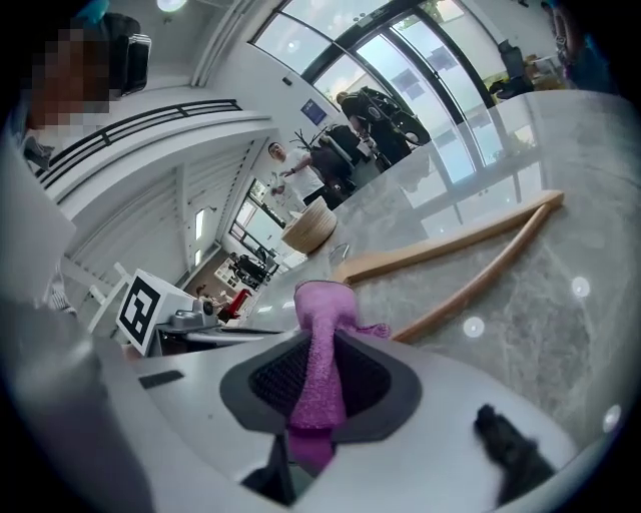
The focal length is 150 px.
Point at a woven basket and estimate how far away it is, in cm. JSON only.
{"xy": [312, 228], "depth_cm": 39.9}
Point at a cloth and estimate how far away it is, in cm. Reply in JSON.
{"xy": [326, 305], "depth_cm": 12.0}
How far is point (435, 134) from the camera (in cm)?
193.4
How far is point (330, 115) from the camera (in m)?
2.12
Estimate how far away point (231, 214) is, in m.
4.46
